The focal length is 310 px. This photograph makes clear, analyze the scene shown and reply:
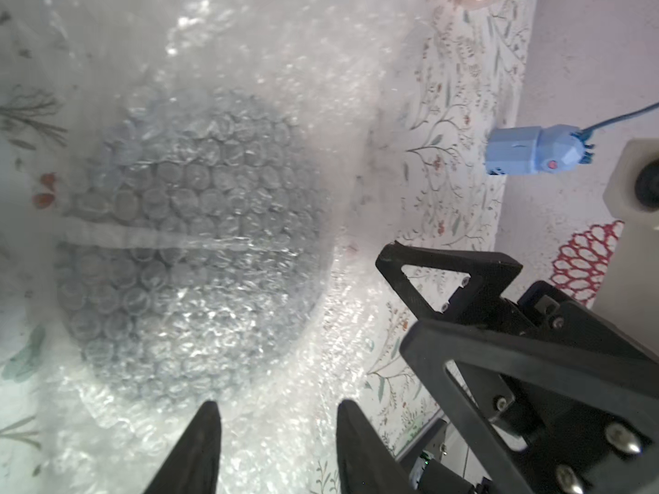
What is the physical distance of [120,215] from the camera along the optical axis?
0.112 m

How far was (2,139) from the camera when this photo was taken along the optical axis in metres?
0.082

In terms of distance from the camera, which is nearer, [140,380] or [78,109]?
[78,109]

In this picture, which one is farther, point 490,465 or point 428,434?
point 428,434

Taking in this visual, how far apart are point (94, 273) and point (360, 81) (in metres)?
0.191

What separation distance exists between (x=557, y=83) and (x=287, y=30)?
2.012 feet

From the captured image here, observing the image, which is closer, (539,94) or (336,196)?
(336,196)

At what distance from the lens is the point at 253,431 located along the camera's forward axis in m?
0.188

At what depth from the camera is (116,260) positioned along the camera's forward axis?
0.113 metres

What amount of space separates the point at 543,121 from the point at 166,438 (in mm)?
709

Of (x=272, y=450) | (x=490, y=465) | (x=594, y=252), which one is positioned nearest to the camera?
(x=490, y=465)

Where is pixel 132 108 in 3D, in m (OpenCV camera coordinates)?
(-0.076, -0.050, 0.109)

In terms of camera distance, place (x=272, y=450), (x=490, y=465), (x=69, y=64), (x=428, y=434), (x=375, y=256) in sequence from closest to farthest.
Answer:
(x=69, y=64), (x=490, y=465), (x=272, y=450), (x=375, y=256), (x=428, y=434)

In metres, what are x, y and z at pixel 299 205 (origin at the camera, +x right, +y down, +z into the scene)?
(-0.019, -0.023, 0.186)

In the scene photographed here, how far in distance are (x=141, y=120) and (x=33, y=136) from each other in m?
0.036

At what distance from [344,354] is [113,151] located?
20.6 centimetres

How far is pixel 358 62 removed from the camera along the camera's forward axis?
208 mm

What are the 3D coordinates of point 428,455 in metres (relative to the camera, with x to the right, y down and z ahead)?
(0.121, 0.244, 0.412)

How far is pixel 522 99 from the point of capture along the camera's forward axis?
0.524 meters

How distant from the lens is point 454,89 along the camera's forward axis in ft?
1.086

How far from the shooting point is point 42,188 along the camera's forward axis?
0.092m

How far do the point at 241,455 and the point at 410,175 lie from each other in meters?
0.240

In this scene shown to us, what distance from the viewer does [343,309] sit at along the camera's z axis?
0.240 meters
